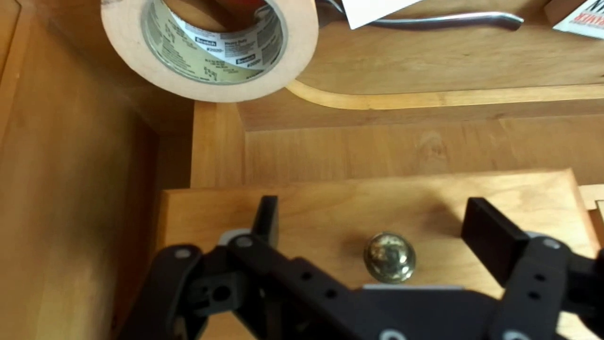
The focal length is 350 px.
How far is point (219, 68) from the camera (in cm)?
23.9
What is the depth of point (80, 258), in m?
0.257
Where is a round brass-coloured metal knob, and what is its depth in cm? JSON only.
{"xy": [390, 258], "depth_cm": 14.9}
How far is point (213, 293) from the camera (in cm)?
11.4
